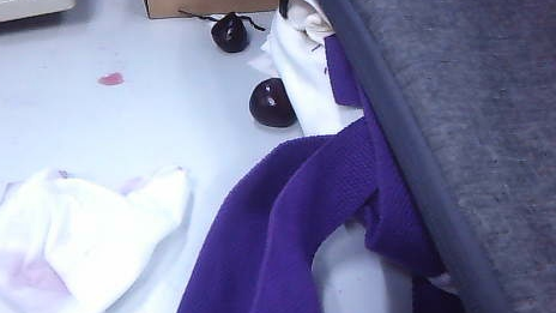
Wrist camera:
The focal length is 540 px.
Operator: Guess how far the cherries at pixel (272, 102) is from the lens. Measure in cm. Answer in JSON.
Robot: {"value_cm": 33}
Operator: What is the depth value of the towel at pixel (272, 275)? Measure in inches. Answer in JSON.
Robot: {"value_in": 8}
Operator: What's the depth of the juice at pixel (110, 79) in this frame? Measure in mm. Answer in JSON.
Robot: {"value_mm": 397}
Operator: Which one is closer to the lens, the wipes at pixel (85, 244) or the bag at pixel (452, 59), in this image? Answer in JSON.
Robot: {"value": "bag"}
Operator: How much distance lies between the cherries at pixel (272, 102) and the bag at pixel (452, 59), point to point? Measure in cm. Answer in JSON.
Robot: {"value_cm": 12}
